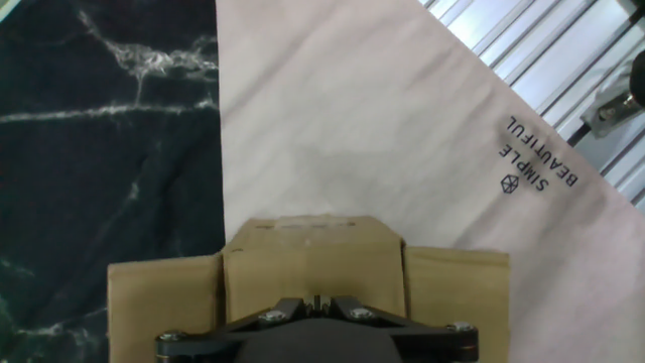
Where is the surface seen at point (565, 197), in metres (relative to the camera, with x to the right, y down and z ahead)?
(0.217, 0.018, 0.414)

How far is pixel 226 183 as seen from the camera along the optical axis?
0.401 metres

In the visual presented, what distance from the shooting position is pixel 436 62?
405mm

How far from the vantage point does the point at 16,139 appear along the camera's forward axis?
391 mm

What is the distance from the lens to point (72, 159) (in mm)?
394

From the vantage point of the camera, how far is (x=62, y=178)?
39.4 centimetres

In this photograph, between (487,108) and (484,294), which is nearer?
(484,294)

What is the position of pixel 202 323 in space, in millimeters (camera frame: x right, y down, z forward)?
(-69, 82, 257)

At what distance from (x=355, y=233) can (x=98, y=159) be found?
0.792ft

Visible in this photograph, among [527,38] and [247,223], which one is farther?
[527,38]

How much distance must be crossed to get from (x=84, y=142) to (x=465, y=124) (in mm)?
333

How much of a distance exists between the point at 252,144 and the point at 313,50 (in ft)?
0.323

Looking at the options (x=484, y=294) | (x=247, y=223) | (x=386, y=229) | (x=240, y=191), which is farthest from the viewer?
(x=240, y=191)

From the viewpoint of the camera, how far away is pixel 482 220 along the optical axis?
41.1cm

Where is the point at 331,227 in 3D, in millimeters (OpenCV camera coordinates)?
(4, 36, 327)

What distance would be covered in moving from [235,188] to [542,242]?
28.1cm

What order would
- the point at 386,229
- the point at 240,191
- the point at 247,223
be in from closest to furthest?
the point at 386,229 → the point at 247,223 → the point at 240,191

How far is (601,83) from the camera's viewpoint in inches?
16.41

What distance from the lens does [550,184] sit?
0.413 meters

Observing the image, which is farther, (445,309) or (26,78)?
(26,78)

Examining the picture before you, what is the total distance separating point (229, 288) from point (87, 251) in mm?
205

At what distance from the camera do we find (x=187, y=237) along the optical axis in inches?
15.78

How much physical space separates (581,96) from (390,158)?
18.3cm
